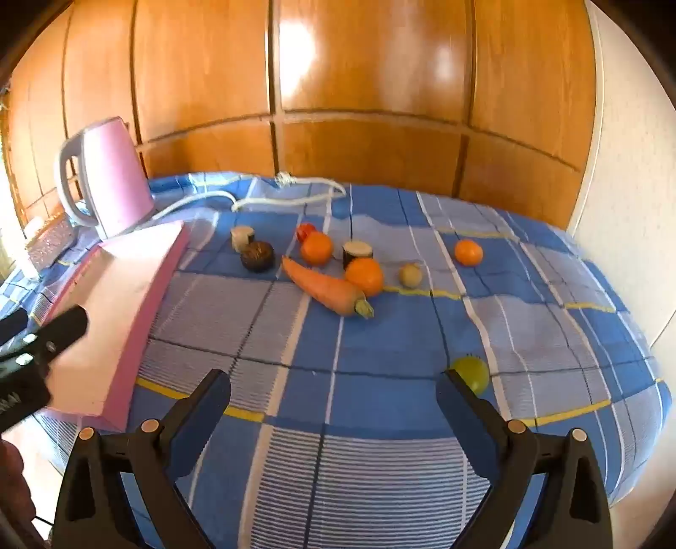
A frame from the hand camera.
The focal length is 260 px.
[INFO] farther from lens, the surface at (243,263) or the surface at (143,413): the surface at (243,263)
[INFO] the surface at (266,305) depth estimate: 25 cm
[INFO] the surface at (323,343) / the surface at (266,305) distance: 7 cm
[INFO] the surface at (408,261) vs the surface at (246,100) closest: the surface at (408,261)
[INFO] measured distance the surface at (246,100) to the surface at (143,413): 55 cm
